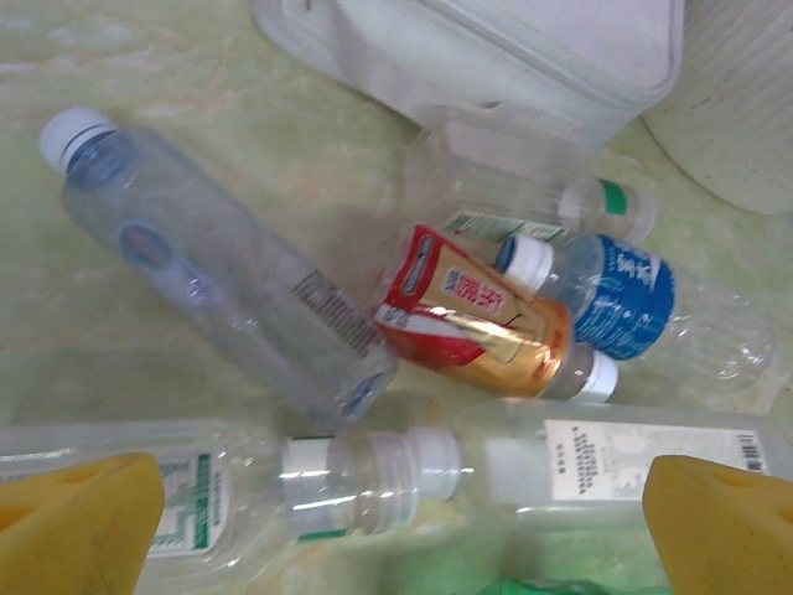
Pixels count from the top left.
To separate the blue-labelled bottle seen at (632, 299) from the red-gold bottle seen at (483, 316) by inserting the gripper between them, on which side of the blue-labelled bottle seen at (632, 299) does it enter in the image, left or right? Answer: Left.
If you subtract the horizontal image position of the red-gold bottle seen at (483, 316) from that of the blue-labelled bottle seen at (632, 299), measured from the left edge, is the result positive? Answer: Yes.
